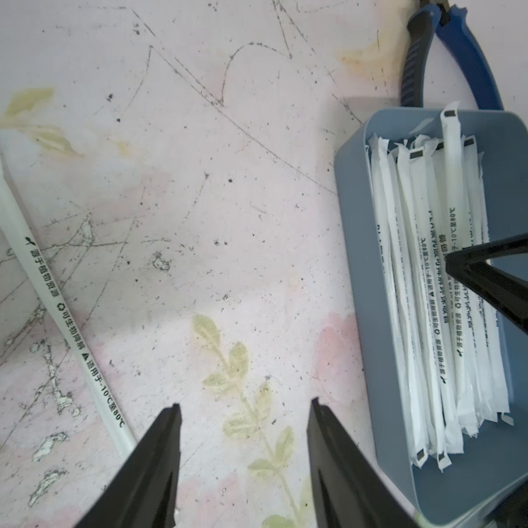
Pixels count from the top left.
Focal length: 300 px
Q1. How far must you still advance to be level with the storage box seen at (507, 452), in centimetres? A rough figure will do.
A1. 9 cm

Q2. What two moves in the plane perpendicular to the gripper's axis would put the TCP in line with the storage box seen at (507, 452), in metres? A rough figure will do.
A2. 0.21 m to the right, 0.15 m down

